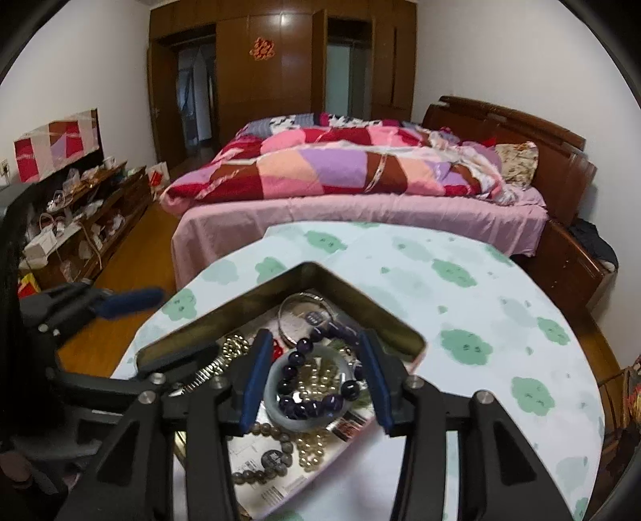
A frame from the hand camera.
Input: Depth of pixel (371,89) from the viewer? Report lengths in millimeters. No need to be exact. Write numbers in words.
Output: two thousand four hundred fifty millimetres
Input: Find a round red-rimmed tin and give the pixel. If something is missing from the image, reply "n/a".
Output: n/a
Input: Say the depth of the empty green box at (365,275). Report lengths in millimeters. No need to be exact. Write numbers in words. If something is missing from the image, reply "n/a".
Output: n/a
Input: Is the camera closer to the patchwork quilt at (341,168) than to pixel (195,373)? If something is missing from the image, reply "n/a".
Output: no
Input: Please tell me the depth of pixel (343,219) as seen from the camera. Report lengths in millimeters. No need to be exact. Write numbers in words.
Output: eight hundred thirty-three millimetres
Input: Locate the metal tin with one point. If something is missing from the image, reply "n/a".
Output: (248,295)
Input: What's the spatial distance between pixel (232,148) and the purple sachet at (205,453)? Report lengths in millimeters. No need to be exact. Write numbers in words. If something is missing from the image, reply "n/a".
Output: n/a
